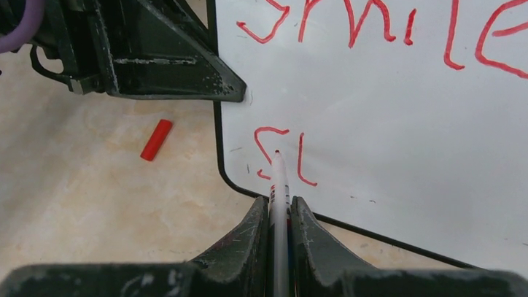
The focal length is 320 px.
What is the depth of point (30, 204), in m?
0.297
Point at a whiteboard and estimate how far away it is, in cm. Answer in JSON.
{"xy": [465, 178], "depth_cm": 17.9}
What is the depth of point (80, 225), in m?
0.284
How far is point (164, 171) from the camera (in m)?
0.292
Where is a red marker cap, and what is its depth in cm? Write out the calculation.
Location: (162, 128)
Edge pixels: (145, 159), (167, 120)
Size in the image = √((167 − 145)² + (159 − 120)²) = 45 px
Physical size ≈ 4.2 cm
Depth = focal length × physical size / size in the image = 320 × 4.2 / 45 = 29.9 cm
